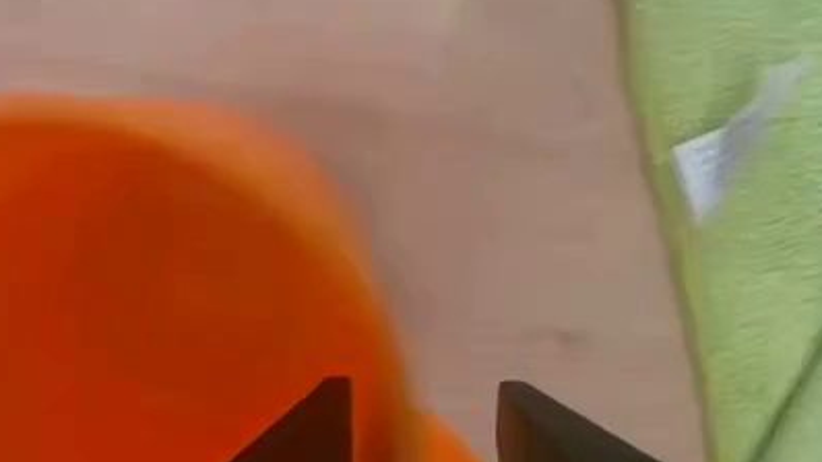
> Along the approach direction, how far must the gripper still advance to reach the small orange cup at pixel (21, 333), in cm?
3.4 centimetres.
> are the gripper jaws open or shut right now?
open
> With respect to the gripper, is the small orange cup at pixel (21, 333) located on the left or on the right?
Left.
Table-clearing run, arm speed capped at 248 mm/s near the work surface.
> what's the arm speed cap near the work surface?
The arm speed is capped at 248 mm/s.
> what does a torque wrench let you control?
how tightly a fastener is turned
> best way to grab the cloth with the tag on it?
Pinch a fold of the fabric and lift slowly, rather than pulling on the tag.
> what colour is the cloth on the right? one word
Green
